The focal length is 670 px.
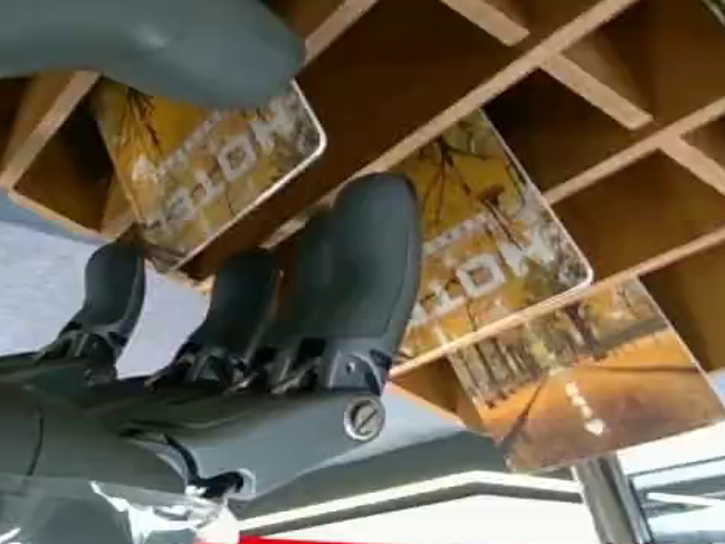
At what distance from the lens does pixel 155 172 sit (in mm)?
140

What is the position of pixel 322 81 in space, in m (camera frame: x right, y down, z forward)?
(-0.010, -0.044, 0.155)

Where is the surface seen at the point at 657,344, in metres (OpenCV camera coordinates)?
(0.070, 0.018, 0.173)

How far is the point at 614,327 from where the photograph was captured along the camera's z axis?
177mm

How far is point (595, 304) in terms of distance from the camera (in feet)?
0.585

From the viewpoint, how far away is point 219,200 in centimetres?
13.2

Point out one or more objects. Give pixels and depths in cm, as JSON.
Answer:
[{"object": "yellow card", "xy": [219, 166], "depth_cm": 13.3}]

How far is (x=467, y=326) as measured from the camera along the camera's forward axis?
14.7 centimetres

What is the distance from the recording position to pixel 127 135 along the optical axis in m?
0.144

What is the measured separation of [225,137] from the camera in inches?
5.21

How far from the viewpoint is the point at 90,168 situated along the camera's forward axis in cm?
15.6
